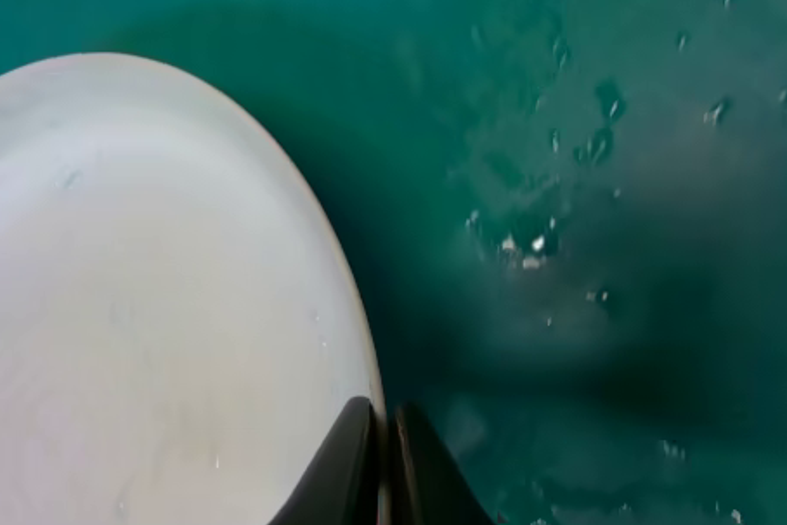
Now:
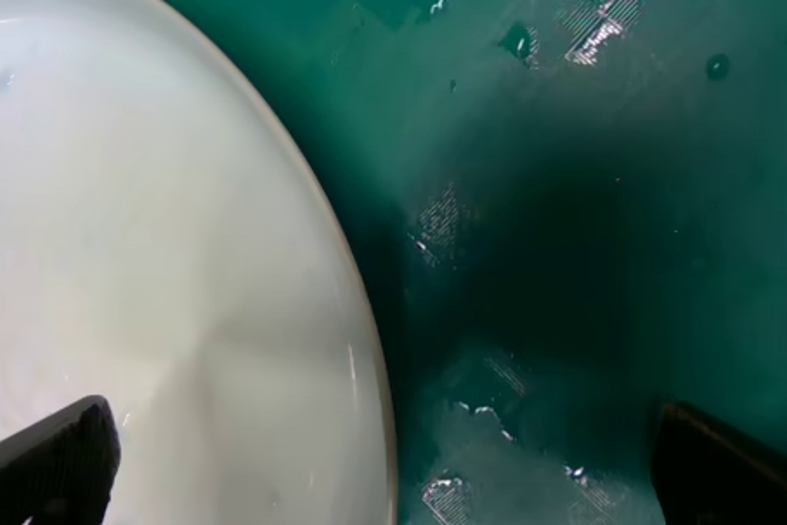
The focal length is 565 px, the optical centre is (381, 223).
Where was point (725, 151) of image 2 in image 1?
[778, 424]
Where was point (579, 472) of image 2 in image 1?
out of view
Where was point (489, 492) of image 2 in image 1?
out of view
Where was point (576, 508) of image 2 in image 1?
out of view
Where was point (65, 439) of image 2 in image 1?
on the gripper
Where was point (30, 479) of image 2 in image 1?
on the gripper
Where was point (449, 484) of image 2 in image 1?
out of view
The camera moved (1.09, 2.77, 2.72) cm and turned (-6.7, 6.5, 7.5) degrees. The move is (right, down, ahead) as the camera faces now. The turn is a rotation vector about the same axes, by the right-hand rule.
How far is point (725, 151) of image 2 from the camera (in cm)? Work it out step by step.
Same point in image 1: (778, 424)
Lens distortion: small
Corrected for the turn = (778, 424) rotated by (6.7, -6.5, -7.5) degrees = (696, 298)
Disparity in y = 298 − 151 = 147 px
Pixels from centre = 298 − 223 = 75 px
Depth = (focal length × move down − pixels from centre × move ahead) ÷ disparity = (565 × 2.77 − 75 × 2.72) ÷ 147 = (1565.05 − 204) ÷ 147 = 1361.05 ÷ 147 = 9.3 cm
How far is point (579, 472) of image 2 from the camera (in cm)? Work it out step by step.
Same point in image 1: out of view, so can't triangulate
Depth by eye ≈ 10.2 cm
